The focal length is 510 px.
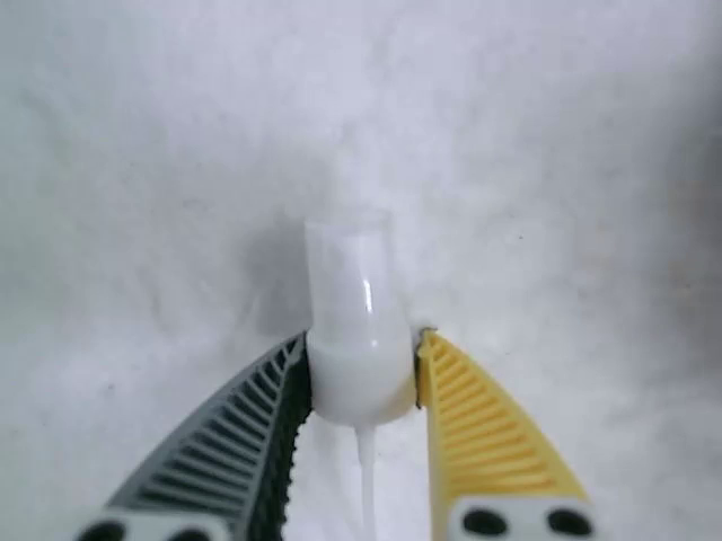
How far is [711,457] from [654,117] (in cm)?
9.7

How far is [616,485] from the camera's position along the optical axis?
146mm

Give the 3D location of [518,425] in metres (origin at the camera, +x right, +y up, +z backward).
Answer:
(0.029, -0.028, -0.094)

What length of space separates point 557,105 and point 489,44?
0.022 meters

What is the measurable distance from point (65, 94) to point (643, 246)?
0.473 feet

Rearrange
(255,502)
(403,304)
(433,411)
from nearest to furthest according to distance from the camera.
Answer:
(255,502) < (433,411) < (403,304)

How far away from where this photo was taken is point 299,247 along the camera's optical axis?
0.127m

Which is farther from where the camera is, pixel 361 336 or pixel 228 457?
pixel 361 336

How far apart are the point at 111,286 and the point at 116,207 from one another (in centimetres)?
2.0

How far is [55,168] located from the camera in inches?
4.77

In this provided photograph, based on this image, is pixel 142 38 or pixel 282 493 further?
pixel 142 38

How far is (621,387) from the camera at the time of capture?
138 millimetres

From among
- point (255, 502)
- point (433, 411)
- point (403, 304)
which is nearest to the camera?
point (255, 502)

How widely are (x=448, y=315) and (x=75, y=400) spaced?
101mm

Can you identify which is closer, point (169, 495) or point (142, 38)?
point (169, 495)

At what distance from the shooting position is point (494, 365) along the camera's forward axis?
13.6cm

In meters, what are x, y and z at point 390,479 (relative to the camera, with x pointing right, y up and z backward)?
(0.008, -0.058, -0.143)

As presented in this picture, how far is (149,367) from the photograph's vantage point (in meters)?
0.134

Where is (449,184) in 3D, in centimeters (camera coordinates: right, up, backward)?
(2.1, 2.2, -12.5)

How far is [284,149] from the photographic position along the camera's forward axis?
122mm

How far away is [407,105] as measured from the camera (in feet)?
0.394

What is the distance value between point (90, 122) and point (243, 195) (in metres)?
0.038

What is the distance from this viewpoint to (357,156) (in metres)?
0.123
